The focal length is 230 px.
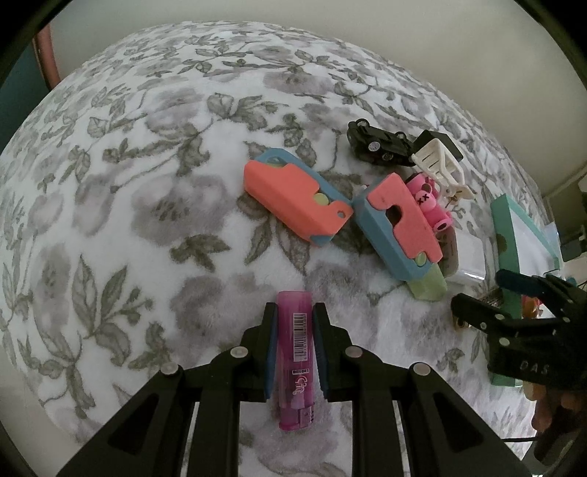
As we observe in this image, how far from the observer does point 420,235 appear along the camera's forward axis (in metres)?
0.13

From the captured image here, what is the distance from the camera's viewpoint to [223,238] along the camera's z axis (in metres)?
0.13

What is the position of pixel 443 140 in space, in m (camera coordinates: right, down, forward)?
(0.162, -0.120, 0.180)

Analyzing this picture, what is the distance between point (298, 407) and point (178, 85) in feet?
1.00

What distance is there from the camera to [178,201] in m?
0.14

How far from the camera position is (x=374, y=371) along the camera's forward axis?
2.64 inches

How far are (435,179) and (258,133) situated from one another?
0.14m

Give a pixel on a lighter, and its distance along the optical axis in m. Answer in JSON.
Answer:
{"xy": [295, 352], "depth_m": 0.109}

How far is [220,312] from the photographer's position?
0.391ft

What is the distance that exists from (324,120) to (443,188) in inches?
4.84

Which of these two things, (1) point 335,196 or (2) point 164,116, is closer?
(1) point 335,196

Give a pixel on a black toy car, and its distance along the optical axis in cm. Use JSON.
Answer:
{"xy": [378, 145], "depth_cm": 15.0}

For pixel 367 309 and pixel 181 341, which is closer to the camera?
pixel 181 341

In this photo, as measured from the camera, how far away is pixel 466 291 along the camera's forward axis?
156 millimetres

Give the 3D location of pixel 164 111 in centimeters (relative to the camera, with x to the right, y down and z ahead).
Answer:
(-12.2, -13.4, 15.9)

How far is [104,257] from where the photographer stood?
0.11m

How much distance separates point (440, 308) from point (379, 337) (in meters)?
0.06

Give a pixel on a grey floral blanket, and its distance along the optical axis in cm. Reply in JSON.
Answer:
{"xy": [146, 205], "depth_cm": 13.0}

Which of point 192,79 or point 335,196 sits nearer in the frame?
point 335,196

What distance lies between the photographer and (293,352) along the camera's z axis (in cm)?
10.9
